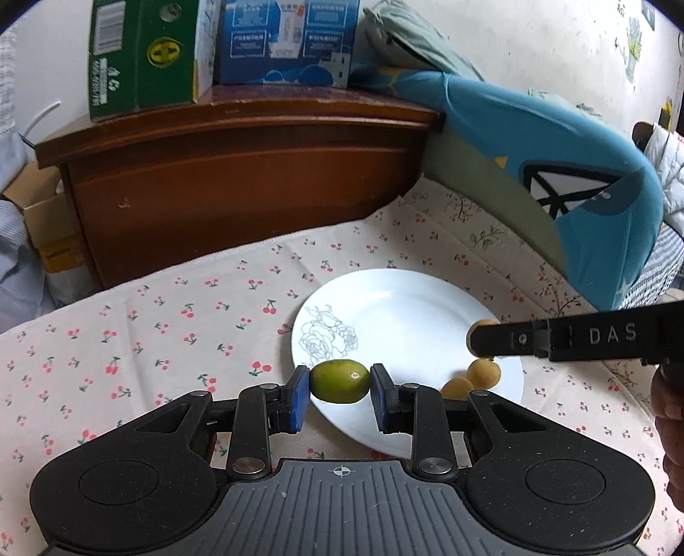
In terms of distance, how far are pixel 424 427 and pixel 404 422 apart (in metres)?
0.025

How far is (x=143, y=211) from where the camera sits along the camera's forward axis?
297 millimetres

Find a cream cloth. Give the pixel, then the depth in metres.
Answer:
[150, 325], 0.248 metres

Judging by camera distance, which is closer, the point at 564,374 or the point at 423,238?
the point at 564,374

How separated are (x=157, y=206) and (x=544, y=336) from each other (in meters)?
0.367

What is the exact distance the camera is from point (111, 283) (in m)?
0.330

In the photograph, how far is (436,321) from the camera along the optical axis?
30.1 cm

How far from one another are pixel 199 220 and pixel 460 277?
0.312m

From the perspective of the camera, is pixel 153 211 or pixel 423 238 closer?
pixel 153 211

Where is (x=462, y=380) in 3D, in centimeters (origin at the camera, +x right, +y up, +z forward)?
(8.8, -6.3, 22.0)

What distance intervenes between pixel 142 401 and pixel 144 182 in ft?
0.735

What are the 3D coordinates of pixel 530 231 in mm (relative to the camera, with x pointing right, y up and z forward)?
(200, 69, 295)

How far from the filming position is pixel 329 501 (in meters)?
0.051

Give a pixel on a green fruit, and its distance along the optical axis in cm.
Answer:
(340,382), 14.0 cm

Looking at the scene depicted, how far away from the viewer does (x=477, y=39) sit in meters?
0.645

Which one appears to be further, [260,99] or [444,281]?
[444,281]

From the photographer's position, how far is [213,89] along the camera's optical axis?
372 millimetres

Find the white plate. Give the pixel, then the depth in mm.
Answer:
(406, 308), 309 mm

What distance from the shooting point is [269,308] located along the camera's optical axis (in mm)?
289

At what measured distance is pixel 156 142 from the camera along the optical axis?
256mm
